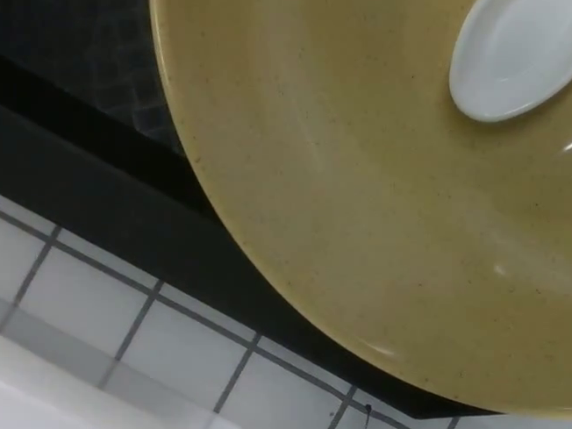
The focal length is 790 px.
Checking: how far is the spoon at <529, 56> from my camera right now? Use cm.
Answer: 24.9
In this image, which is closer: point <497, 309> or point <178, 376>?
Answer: point <497, 309>
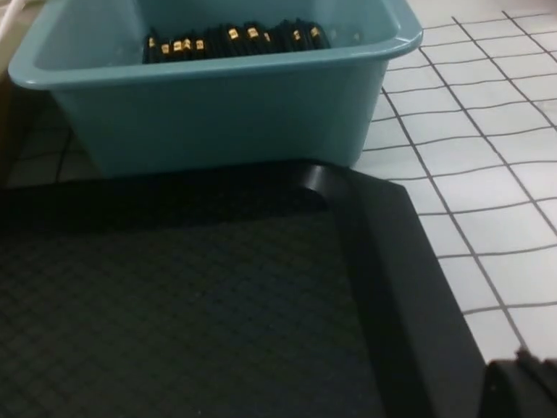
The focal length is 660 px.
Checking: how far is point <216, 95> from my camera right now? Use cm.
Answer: 33.6
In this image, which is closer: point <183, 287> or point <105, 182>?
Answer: point <183, 287>
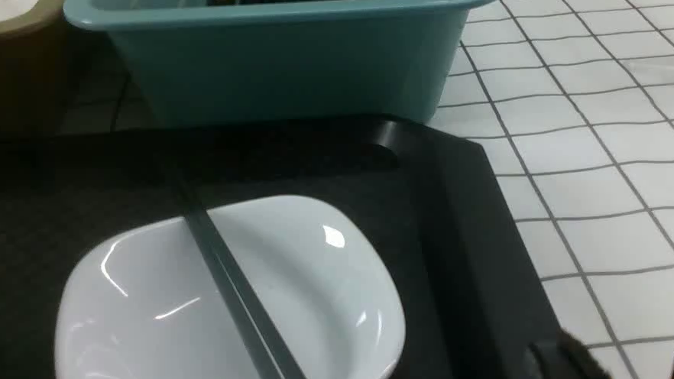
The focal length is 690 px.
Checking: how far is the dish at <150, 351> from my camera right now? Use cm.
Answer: 26.7
